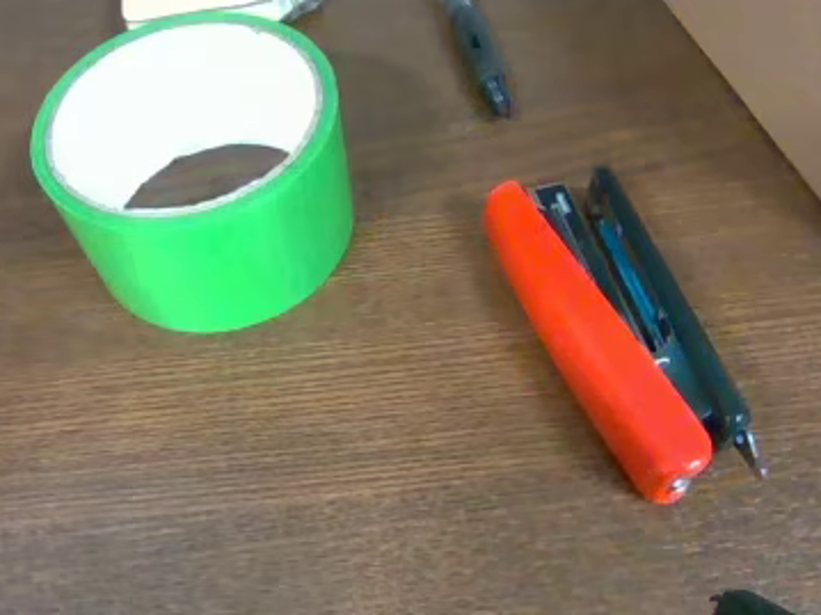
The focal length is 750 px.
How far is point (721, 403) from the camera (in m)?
0.187
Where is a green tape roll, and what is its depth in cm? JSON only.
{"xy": [206, 81], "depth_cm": 24.6}
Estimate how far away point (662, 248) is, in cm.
23.3
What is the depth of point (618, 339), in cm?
19.2
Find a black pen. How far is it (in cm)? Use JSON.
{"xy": [472, 28], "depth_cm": 28.3}
